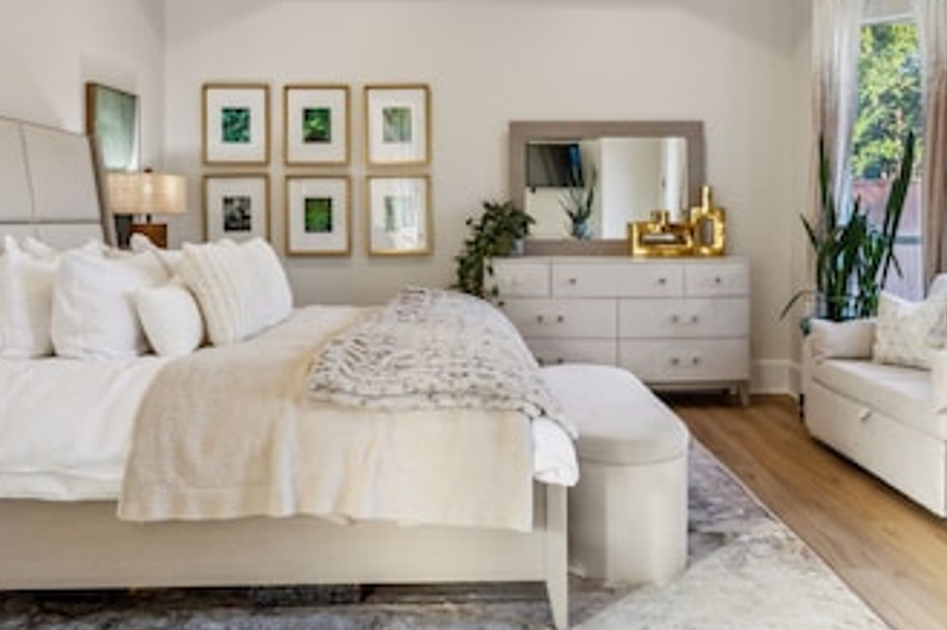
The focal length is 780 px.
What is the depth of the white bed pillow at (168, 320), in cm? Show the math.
Endpoints: (158, 284), (182, 357)
Physical size ~ 25.5 cm
Apparent size = sqrt((182 - 158)**2 + (357 - 284)**2) = 77 px
Depth = focal length * physical size / apparent size = 780 * 25.5 / 77 = 258.3 cm
